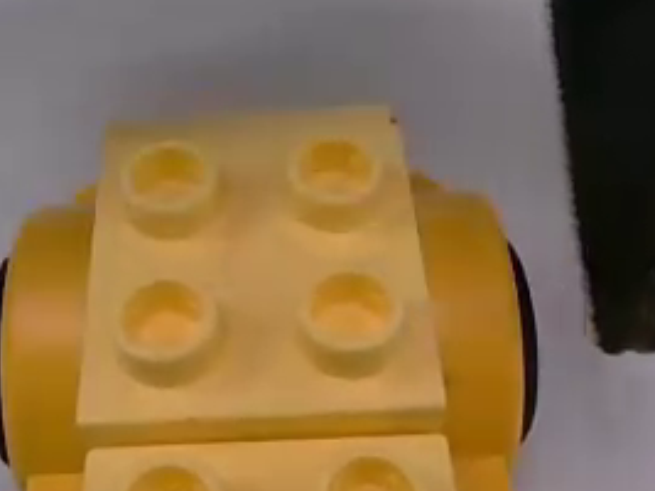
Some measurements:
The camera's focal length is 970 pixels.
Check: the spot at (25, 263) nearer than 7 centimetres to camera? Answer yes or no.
No
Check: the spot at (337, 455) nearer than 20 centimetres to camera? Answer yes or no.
Yes
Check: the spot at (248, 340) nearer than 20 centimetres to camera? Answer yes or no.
Yes
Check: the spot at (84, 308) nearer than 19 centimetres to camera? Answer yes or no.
Yes
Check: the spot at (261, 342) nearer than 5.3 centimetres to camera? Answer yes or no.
No
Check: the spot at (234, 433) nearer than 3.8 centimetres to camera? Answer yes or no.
No
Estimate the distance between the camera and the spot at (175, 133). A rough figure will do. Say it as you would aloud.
Ten centimetres
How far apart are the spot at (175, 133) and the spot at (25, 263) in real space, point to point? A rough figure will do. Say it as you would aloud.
Two centimetres
